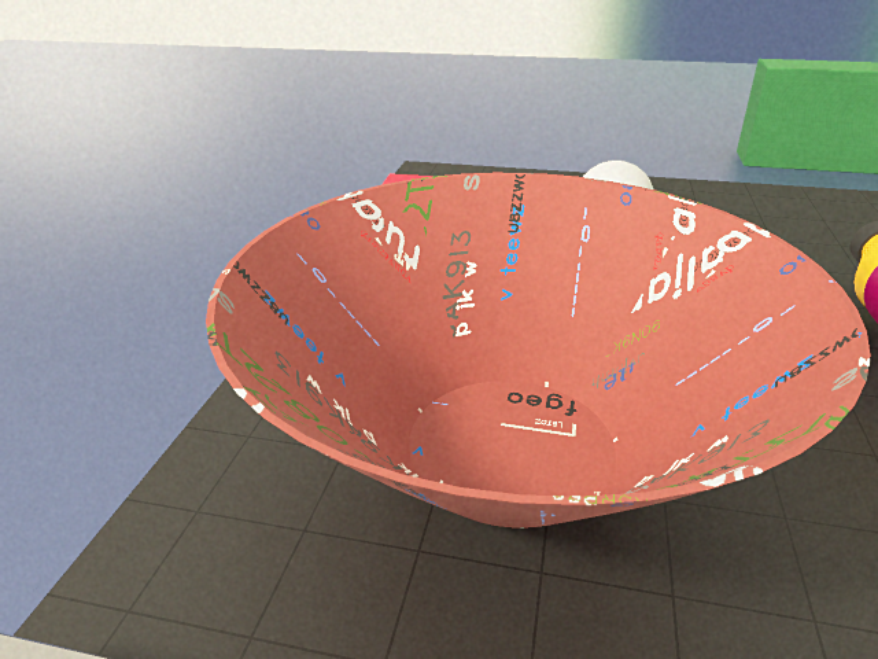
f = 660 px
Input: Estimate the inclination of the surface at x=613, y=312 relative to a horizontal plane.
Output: 51°
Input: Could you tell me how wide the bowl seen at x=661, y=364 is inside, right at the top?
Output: 22.8 cm
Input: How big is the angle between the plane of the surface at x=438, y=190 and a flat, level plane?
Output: 54°
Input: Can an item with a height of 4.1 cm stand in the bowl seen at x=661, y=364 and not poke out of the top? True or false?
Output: true
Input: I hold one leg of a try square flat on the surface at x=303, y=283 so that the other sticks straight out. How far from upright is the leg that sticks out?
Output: 52°
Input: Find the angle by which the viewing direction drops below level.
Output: 32°
